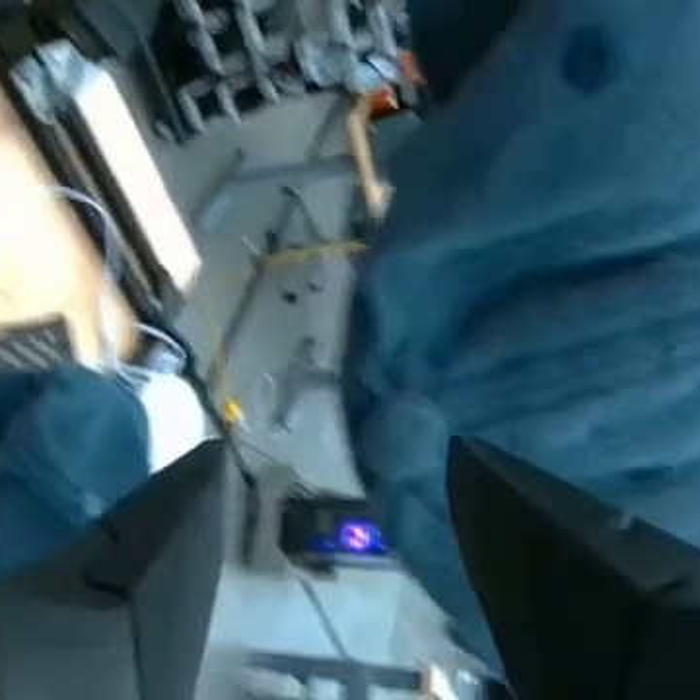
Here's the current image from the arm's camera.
Along the tool's pointing axis, how far past the tip is the blue hat near x=584, y=232?
approximately 2.6 cm

Which direction, left or right, aligns the end effector with the blue hat near x=584, y=232?
right

